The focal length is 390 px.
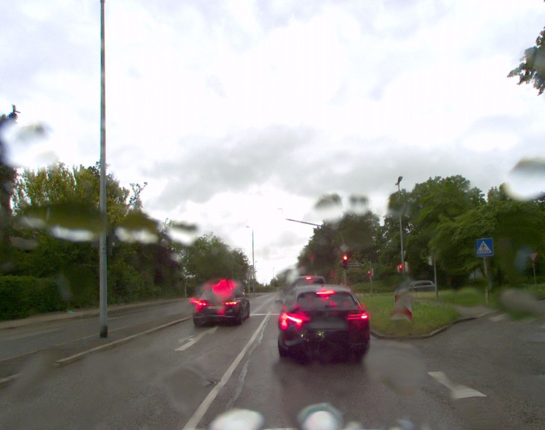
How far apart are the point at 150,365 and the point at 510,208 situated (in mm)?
20195

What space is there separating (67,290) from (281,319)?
74.7 feet

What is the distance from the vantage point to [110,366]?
7205 millimetres

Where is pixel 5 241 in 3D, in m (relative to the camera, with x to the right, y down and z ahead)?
(-19.37, 2.10, 29.36)

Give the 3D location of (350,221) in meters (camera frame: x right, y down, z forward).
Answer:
(12.76, 1.30, 62.91)

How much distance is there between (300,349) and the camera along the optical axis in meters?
7.02

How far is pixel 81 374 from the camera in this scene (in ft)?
21.7

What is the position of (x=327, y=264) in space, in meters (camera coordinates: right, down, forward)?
(10.74, 9.59, 74.21)

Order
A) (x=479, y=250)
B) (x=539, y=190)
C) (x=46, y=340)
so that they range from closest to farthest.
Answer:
(x=46, y=340) < (x=479, y=250) < (x=539, y=190)

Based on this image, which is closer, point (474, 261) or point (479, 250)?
point (479, 250)

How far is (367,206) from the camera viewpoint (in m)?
63.6

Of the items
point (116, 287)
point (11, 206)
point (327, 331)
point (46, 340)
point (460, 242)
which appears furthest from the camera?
point (116, 287)

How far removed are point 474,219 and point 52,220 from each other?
26826 mm

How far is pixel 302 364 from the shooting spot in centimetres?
693

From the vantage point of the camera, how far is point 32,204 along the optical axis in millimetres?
28483

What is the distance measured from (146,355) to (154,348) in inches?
38.6

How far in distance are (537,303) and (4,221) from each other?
34.4 metres

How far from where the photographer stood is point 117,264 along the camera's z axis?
39.5 m

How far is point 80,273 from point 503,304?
2592 centimetres

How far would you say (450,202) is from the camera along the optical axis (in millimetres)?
44451

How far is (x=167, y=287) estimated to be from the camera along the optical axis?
45801 mm

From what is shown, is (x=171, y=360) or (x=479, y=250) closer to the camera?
(x=171, y=360)

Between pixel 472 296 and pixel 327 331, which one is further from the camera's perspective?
pixel 472 296
